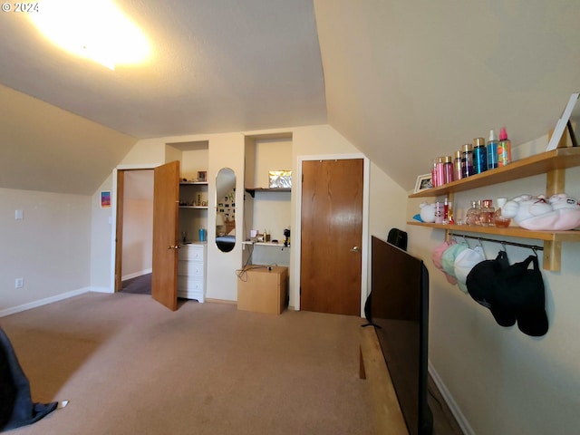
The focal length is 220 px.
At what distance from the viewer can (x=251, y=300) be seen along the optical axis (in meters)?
2.95

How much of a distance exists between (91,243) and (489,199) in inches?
201

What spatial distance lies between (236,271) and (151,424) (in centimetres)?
187

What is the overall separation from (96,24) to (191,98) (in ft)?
2.90

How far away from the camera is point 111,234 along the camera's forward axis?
11.8 ft

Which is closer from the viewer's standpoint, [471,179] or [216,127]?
[471,179]

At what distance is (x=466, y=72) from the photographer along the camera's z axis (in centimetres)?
88

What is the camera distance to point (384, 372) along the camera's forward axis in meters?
1.22

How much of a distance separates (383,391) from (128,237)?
16.6ft

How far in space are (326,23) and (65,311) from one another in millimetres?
4254

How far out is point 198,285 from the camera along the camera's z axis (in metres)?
3.28

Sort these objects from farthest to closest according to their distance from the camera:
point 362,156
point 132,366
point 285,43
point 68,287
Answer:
point 68,287 → point 362,156 → point 132,366 → point 285,43

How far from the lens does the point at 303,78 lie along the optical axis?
192 cm

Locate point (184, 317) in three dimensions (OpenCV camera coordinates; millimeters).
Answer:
(-1331, 1263, 2752)

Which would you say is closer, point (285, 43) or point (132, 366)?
point (285, 43)

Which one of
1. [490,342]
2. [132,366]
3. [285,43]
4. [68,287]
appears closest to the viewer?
[490,342]

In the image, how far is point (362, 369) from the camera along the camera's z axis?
1731 millimetres

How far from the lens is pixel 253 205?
3.42 meters

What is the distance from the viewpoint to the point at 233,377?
68.6 inches

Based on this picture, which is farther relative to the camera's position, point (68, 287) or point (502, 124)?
point (68, 287)

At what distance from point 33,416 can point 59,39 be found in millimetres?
2450

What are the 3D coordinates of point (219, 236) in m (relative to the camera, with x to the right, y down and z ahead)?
(-1.05, 0.28, 3.26)

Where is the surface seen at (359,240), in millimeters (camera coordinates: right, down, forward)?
(898, 299, 2826)
